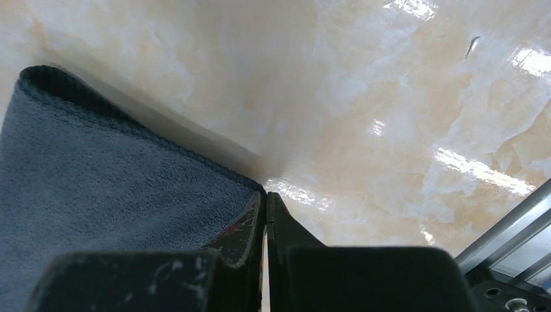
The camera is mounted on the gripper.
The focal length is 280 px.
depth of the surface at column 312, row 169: 6 inches.
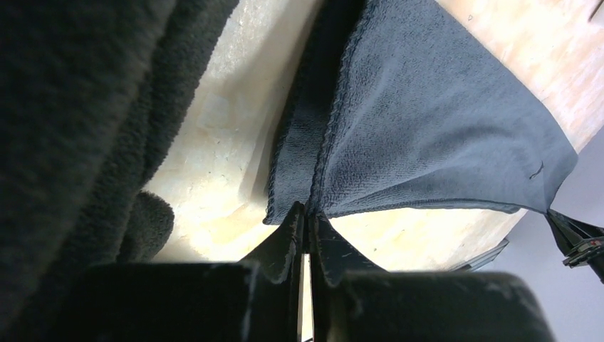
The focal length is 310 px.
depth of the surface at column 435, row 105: 9 inches.
